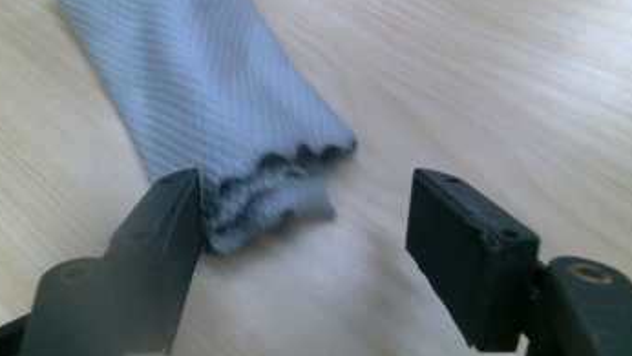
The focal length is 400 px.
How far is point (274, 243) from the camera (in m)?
0.121
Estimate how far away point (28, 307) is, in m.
0.113
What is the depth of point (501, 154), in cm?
13.4
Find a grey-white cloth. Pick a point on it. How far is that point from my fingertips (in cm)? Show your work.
Where the fingertips would meet: at (302, 203), depth ≈ 11.2 cm
Grey-white cloth: at (225, 114), depth ≈ 11.2 cm
Forward = object depth − fingertip depth = 11.2 − 11.2 = 0.0 cm
Right of the fingertips ≈ -2.2 cm
Down from the fingertips ≈ -2.5 cm
Distance = √(forward² + right² + down²) = √(0.0² + (-2.2)² + (-2.5)²) = 3.3 cm
